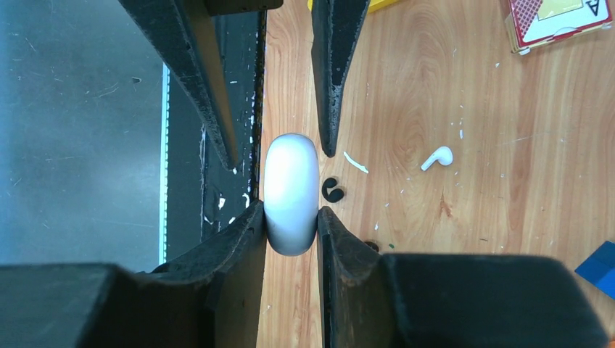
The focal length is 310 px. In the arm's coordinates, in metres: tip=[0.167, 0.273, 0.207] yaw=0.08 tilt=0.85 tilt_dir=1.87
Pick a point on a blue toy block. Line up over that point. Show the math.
Blue toy block: pixel (596, 268)
Going straight down, the gripper lands at: (291, 209)
Offset right in the image: about 0.217 m
Offset up in the image: about -0.072 m
Image right, in the arm's axes = (cos(yaw), sin(yaw)) = (cos(0.08), sin(0.08)) = (0.997, 0.080)
Image up, in the arm's axes = (-sin(yaw), cos(yaw)) = (-0.080, 0.997)
Move = offset right * image right + offset up * image up = 0.217 * (0.997, 0.080) + (-0.072) * (-0.080, 0.997) = (0.222, -0.054) m
Target = tip + move = (0.167, 0.273) + (0.222, -0.054) = (0.389, 0.219) m
Distance to move = sqrt(0.222^2 + (-0.054)^2) = 0.228 m
Already lined up (within 0.02 m)? 0.228 >= 0.02, so no
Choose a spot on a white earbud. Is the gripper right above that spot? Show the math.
White earbud: pixel (442, 154)
Going straight down, the gripper lands at: (291, 209)
Offset right in the image: about 0.095 m
Offset up in the image: about 0.027 m
Image right, in the arm's axes = (cos(yaw), sin(yaw)) = (cos(0.08), sin(0.08)) = (0.997, 0.080)
Image up, in the arm's axes = (-sin(yaw), cos(yaw)) = (-0.080, 0.997)
Move = offset right * image right + offset up * image up = 0.095 * (0.997, 0.080) + 0.027 * (-0.080, 0.997) = (0.093, 0.035) m
Target = tip + move = (0.167, 0.273) + (0.093, 0.035) = (0.260, 0.308) m
Distance to move = sqrt(0.093^2 + 0.035^2) = 0.099 m
Lined up (within 0.02 m)? 0.099 >= 0.02, so no
